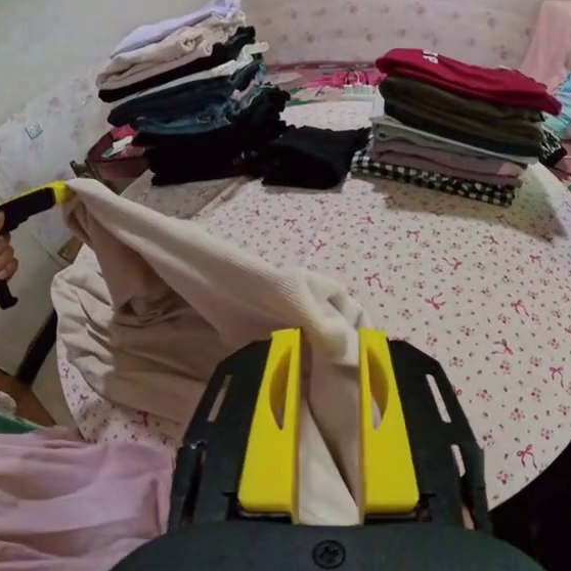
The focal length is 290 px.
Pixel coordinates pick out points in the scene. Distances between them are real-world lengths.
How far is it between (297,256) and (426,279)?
0.975 feet

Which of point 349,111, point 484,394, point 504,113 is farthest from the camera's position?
point 349,111

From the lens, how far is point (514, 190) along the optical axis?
652 mm

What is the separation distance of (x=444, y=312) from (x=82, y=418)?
2.726ft

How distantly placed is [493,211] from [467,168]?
140 mm

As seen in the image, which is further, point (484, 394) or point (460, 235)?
point (460, 235)

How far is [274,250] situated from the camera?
0.713 metres

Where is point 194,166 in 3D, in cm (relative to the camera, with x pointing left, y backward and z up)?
(33.8, -102.0, 44.4)

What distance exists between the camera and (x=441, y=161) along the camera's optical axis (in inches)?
27.68

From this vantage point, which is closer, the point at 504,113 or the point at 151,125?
the point at 504,113

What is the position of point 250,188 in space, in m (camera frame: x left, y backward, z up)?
(0.119, -0.931, 0.316)

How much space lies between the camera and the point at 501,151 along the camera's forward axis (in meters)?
0.597

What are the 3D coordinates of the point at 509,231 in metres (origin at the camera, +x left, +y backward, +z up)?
(-0.568, -0.605, 0.165)

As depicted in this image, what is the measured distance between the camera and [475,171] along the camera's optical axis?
66.7 centimetres

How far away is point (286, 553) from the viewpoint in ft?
0.128

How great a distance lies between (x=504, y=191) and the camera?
659mm

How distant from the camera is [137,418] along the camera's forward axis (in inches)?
19.96

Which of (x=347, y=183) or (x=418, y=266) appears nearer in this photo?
(x=418, y=266)

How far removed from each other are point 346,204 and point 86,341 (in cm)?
75.8

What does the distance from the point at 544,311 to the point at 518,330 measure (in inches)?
3.78

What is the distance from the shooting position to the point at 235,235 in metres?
0.788

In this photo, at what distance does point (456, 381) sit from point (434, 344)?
0.262 feet

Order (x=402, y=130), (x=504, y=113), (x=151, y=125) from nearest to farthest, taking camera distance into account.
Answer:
(x=504, y=113)
(x=402, y=130)
(x=151, y=125)
